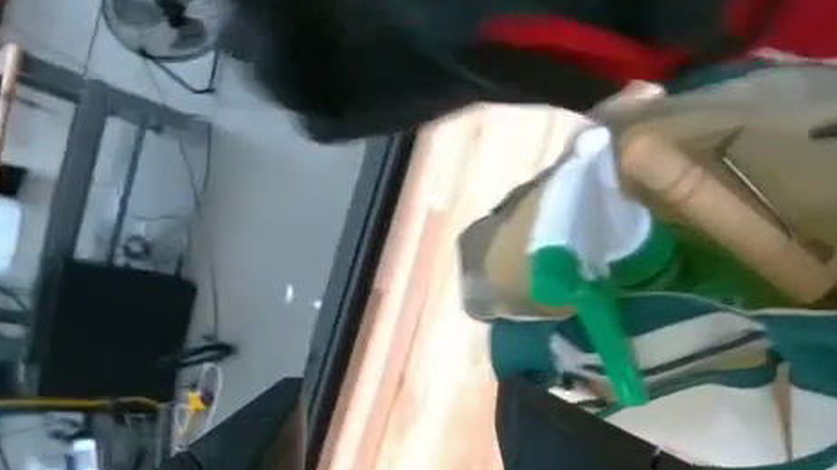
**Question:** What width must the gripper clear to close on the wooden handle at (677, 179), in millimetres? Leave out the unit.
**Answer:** 18

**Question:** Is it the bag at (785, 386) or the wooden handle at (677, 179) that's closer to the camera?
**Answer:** bag

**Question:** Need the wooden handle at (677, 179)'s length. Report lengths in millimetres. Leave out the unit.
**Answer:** 96

